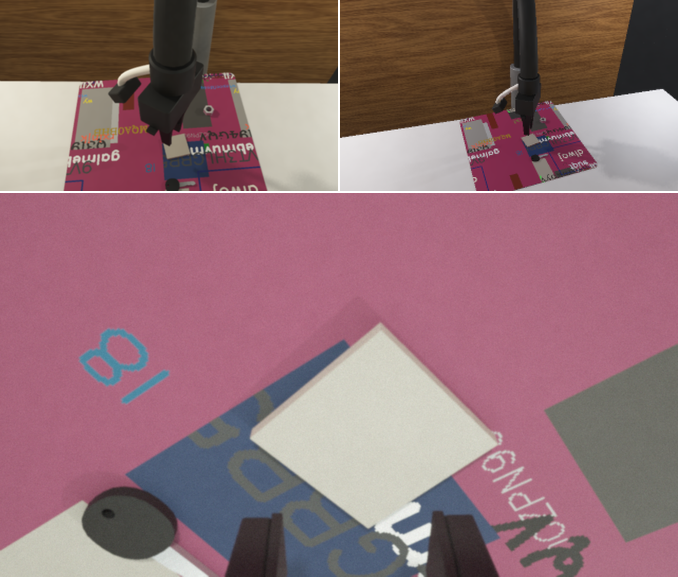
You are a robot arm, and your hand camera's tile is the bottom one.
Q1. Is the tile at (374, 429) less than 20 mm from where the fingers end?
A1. no

